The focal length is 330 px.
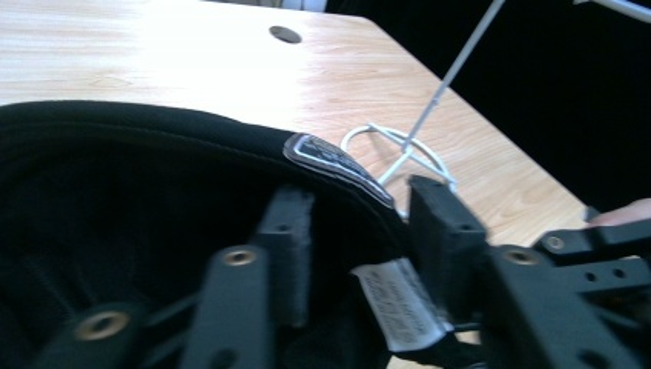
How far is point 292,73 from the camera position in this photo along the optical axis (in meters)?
0.42

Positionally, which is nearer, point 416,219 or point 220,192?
point 416,219

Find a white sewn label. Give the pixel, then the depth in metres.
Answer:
(399, 303), 0.094 metres

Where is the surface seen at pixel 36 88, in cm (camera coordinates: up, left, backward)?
(7.8, 23.3, -26.7)

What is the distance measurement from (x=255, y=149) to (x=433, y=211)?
50mm

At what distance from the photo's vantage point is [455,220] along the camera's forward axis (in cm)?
8.2

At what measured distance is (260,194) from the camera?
12.1cm

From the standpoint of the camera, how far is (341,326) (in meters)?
0.12

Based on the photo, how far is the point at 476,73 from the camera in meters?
1.09

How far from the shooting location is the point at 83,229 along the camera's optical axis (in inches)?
4.96

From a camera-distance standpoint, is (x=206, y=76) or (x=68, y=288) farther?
(x=206, y=76)

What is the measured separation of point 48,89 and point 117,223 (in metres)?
0.22

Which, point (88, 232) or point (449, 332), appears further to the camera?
point (88, 232)

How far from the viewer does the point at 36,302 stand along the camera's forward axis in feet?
0.36

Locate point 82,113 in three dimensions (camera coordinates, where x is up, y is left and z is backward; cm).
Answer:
(1.9, 6.6, -9.0)

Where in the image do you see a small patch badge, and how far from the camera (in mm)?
[333, 163], 94 mm

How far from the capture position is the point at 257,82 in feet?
1.25

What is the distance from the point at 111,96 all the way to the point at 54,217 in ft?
0.71

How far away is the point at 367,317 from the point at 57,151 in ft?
0.36
